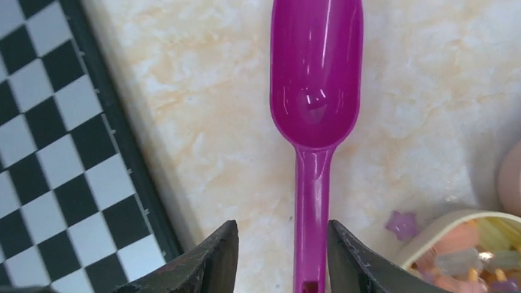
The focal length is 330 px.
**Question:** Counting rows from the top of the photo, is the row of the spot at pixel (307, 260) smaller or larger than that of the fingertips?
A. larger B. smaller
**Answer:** A

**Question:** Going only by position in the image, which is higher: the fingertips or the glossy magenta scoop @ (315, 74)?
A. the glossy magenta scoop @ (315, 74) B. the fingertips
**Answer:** A

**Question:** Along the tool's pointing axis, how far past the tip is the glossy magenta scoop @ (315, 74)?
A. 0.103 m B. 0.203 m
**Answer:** A

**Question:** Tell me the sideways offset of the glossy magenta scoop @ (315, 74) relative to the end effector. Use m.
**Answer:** 0.019 m right

